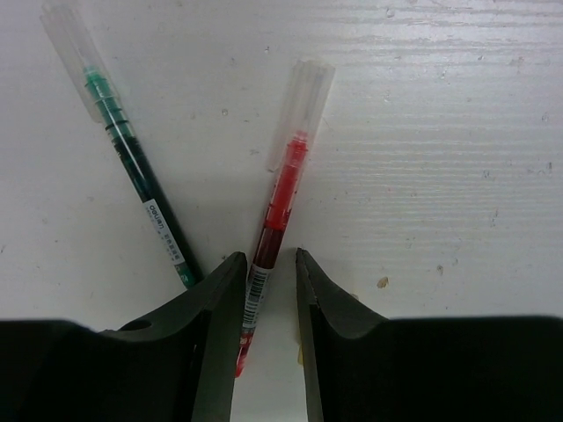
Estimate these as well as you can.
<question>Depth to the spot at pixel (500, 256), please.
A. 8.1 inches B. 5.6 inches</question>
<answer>B</answer>
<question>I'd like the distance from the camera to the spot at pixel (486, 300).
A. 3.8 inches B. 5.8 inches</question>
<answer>B</answer>
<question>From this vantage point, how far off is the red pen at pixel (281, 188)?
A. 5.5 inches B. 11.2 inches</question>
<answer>A</answer>
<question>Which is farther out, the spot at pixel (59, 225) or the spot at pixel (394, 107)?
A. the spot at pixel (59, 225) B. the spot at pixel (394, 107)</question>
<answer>A</answer>
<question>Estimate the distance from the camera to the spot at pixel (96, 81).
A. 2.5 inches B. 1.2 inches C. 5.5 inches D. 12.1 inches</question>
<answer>C</answer>
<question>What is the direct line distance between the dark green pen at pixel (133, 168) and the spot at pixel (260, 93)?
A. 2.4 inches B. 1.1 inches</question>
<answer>A</answer>
